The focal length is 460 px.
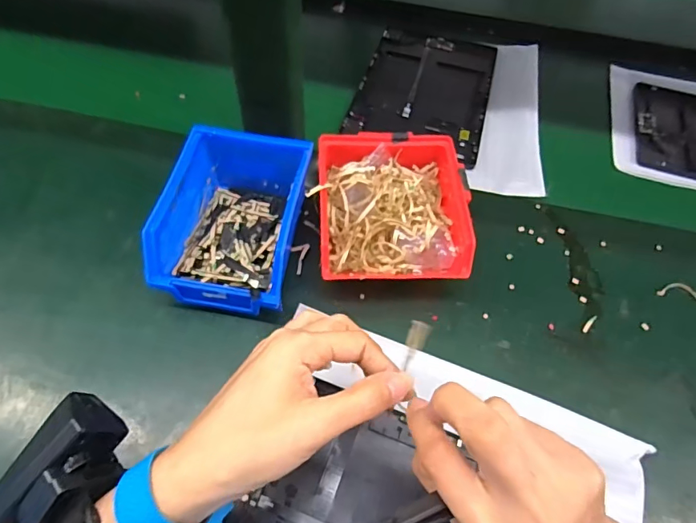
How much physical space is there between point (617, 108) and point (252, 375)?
56.3 cm

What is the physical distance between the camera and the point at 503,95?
0.56 meters

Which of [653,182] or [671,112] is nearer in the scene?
[653,182]

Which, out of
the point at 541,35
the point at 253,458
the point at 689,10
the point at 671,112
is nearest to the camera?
the point at 253,458

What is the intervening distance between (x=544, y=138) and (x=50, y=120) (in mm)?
537

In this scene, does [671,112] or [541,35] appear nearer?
[671,112]

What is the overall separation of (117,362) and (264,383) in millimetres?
203

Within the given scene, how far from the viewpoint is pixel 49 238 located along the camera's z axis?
0.42 metres

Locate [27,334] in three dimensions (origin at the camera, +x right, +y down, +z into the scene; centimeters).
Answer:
(-25.4, 5.8, 36.9)

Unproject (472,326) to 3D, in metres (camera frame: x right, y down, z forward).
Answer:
(0.106, 0.055, 0.396)

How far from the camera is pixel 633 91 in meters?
0.59

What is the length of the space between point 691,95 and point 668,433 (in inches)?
18.34

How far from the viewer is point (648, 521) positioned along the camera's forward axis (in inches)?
12.75

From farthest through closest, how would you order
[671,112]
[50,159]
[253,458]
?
[671,112]
[50,159]
[253,458]

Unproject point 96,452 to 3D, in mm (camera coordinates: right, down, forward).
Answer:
(-122, 93, 226)

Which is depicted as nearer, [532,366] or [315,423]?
[315,423]

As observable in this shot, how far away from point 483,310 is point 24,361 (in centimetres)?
37.2

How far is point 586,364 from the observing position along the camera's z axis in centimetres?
38.1

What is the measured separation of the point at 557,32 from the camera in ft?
3.30

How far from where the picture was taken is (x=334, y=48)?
3.215 ft

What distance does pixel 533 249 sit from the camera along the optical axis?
0.44 m

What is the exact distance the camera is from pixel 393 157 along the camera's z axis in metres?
0.42

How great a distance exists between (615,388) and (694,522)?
98 mm
